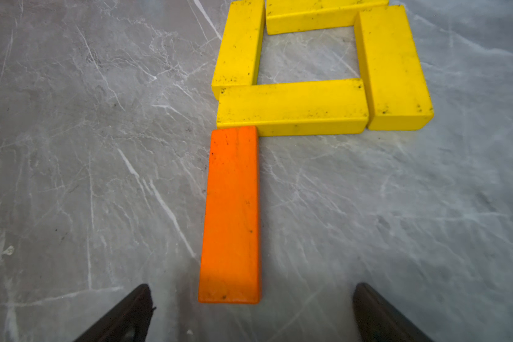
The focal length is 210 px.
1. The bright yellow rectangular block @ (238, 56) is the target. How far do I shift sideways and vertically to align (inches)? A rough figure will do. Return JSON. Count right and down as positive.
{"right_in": 0, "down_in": -4}
